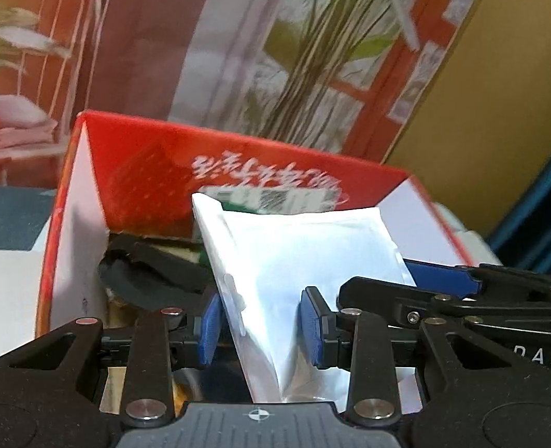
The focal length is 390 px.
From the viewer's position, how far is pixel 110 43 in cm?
37.5

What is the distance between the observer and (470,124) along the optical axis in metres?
0.605

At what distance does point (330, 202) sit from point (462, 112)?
399 mm

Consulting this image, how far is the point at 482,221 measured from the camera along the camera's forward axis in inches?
27.59

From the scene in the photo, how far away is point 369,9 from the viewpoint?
44.6cm

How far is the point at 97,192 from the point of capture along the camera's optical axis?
284mm

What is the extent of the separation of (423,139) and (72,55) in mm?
569

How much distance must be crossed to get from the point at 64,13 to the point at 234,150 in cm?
25.5

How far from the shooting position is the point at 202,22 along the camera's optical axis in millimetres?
399

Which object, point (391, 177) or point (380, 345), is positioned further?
point (391, 177)

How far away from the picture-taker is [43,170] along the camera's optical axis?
456 mm

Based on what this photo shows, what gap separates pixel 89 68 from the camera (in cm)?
38.8

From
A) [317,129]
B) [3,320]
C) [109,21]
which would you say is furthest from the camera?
[317,129]

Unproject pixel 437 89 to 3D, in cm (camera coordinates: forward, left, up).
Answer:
(58.6, -27.6, 22.2)

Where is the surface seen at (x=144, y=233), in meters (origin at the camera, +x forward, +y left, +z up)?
(0.329, 0.115, -0.009)

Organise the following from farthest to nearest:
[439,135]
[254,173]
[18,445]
[439,135] → [254,173] → [18,445]

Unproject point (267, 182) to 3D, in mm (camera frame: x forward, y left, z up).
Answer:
(325, 7, 35)

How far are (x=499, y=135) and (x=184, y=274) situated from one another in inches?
23.59

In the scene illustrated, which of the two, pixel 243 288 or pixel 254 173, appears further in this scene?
pixel 254 173

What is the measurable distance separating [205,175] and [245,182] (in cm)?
3.5

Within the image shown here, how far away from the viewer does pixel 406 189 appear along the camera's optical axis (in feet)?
1.201

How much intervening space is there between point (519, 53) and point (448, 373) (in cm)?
65.2
